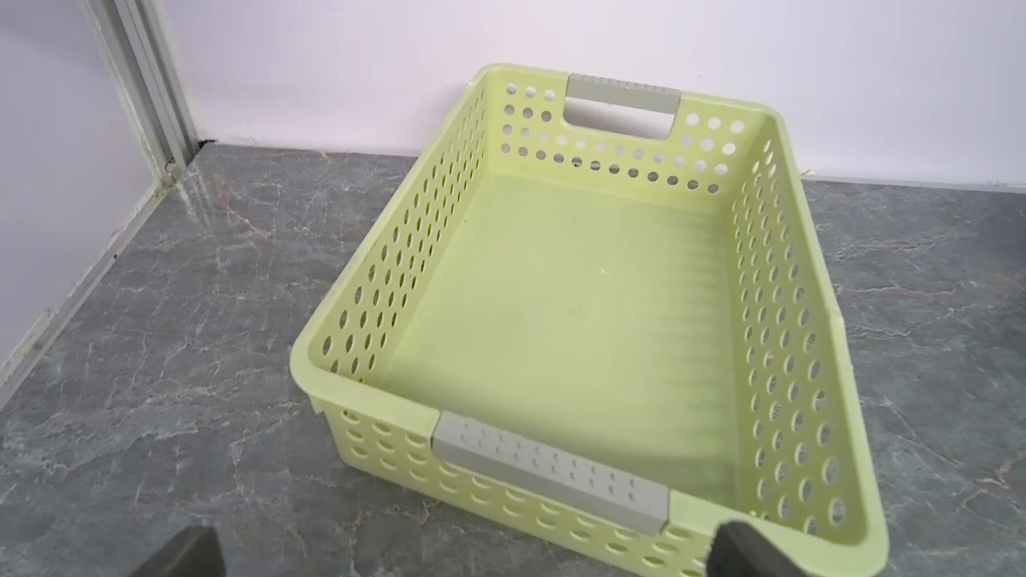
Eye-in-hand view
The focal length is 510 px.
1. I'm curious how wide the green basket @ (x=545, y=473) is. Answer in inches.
8.3
